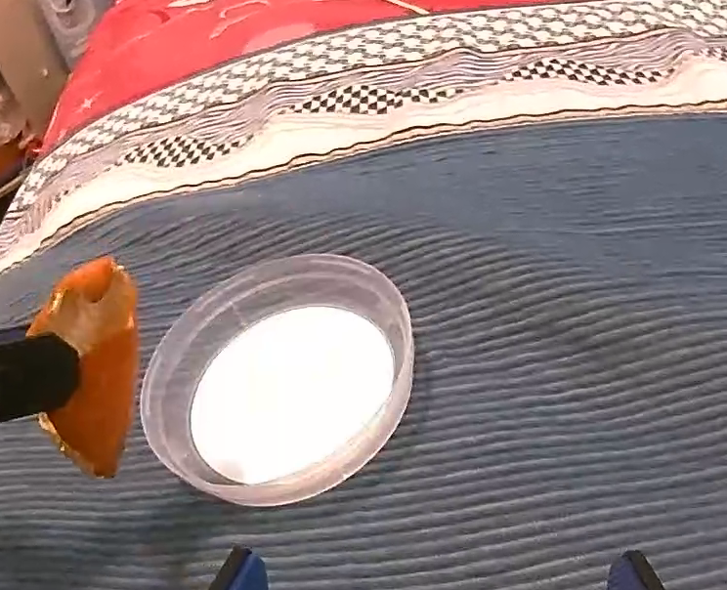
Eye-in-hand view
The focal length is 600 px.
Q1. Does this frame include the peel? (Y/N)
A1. Y

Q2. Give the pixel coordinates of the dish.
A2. (169,400)

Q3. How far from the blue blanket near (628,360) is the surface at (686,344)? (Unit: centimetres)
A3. 2.0 centimeters

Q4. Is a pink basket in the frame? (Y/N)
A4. N

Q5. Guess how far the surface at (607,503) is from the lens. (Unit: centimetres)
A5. 13.8 centimeters

